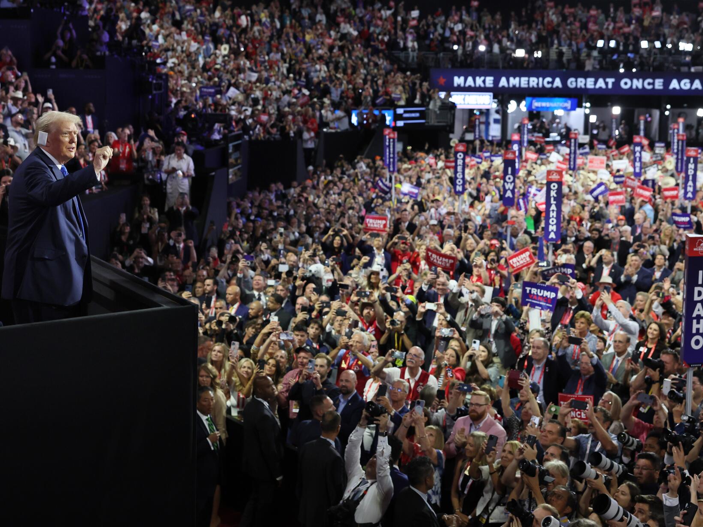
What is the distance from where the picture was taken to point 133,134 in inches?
710

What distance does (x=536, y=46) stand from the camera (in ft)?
145

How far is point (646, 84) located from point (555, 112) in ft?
21.2

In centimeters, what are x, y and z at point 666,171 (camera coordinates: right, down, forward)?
(880, -258, 2739)

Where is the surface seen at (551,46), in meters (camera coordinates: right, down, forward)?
(8.90, -9.65, 43.58)

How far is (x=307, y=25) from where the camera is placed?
35.6 m

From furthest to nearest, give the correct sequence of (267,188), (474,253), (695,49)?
(695,49) → (267,188) → (474,253)

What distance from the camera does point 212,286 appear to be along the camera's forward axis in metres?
12.7

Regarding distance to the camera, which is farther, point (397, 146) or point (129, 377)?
point (397, 146)

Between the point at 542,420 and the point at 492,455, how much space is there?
87 centimetres

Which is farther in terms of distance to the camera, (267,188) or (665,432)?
(267,188)

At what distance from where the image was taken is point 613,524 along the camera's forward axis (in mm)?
5829

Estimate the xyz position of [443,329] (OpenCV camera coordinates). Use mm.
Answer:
(924, 660, 9811)

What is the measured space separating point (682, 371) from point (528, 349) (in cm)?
162

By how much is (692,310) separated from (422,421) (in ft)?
8.32

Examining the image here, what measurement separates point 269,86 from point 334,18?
42.7 feet

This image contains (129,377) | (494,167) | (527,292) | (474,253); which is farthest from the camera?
(494,167)

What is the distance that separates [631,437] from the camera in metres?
7.32

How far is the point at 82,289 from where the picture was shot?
13.8ft

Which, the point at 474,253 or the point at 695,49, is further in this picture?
the point at 695,49

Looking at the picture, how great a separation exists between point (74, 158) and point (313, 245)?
459 inches

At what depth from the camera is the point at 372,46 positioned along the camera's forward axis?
38998 mm

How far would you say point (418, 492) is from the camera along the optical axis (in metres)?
6.41
